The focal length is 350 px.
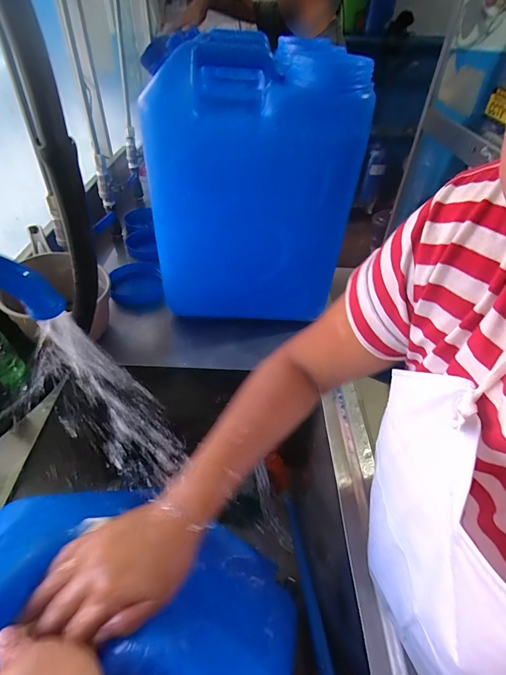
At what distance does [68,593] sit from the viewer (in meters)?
0.284

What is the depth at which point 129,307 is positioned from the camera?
0.728 m

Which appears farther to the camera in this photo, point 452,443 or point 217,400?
point 217,400

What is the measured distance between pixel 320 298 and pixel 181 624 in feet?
1.711

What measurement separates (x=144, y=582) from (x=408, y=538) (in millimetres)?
218

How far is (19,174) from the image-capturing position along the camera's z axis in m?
0.721

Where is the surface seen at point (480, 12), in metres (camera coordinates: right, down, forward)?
(1.007, -1.434, 1.537)

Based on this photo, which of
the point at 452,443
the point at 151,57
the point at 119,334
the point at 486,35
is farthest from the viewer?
the point at 486,35

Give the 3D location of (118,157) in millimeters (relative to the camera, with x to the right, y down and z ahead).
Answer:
(-416, -556, 1089)

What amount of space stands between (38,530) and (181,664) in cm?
17.4

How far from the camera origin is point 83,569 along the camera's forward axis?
287mm

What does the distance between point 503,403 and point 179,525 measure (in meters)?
0.275

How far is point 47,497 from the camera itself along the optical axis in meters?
0.371

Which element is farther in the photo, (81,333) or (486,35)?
(486,35)

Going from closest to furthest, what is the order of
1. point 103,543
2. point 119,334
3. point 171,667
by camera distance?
point 171,667
point 103,543
point 119,334

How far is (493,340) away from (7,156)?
86.1 cm

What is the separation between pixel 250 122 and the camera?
46.6cm

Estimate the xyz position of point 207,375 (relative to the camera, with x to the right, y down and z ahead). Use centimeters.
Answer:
(-8.3, 6.9, 62.9)

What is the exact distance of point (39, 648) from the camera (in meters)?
0.240

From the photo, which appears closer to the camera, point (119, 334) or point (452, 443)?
point (452, 443)

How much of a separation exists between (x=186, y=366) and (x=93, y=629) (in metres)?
0.389

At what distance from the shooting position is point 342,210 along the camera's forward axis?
551 millimetres

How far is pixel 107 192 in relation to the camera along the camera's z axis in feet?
2.764
